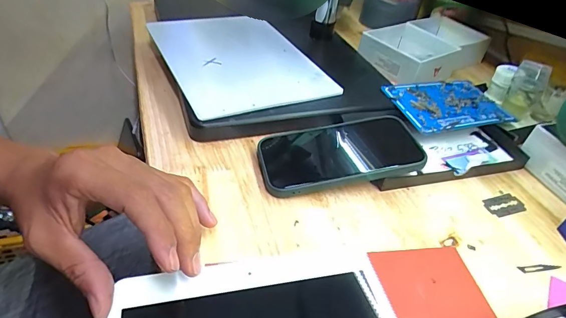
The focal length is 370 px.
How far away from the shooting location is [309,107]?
1.281ft

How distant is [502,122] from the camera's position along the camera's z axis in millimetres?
411

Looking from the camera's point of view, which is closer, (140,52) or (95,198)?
(95,198)

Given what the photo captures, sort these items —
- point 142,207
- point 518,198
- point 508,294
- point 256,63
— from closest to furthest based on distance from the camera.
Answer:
point 142,207, point 508,294, point 518,198, point 256,63

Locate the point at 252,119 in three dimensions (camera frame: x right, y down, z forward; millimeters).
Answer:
(-30, -39, 367)

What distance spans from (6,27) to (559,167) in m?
0.812

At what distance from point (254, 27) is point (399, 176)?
0.916ft

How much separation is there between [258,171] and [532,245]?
240 mm

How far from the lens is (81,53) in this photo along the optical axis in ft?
2.261

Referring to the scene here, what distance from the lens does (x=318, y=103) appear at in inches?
15.59

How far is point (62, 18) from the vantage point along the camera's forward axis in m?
0.628

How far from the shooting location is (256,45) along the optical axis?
0.450 m

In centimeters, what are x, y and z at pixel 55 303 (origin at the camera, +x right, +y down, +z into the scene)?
(-22.6, 14.4, 36.3)

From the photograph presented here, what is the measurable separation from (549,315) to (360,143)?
40.5 cm

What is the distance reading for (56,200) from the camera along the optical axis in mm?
215

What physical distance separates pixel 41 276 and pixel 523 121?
0.568 metres

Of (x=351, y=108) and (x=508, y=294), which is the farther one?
(x=351, y=108)

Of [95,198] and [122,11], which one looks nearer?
[95,198]

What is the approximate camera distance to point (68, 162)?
0.208 metres

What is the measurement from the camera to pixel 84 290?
0.211m

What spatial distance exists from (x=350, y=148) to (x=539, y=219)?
0.353 metres

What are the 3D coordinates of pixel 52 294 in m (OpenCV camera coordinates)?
(-0.230, 0.136, 0.364)

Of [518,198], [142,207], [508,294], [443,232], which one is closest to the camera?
[142,207]
